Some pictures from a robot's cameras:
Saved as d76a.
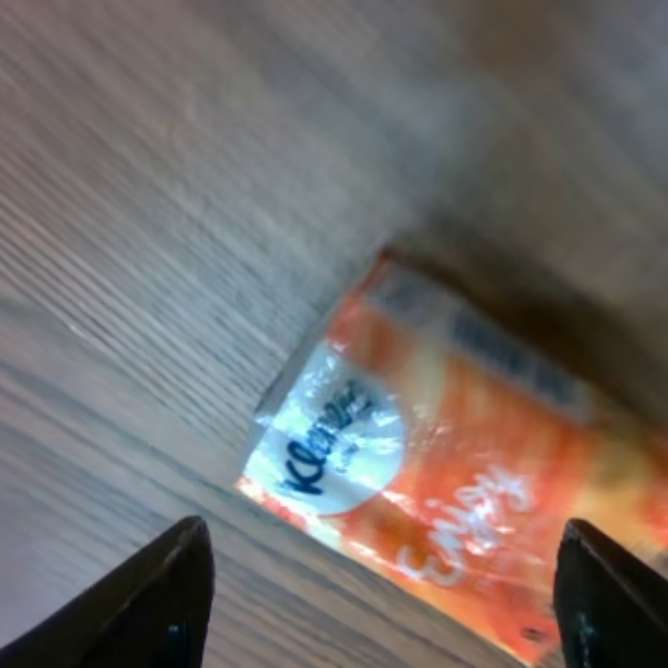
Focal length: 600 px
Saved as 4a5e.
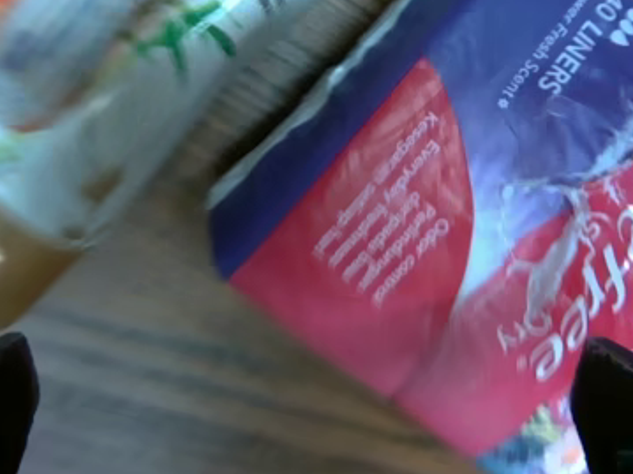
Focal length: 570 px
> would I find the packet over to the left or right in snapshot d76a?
right
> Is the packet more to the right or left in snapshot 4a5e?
right
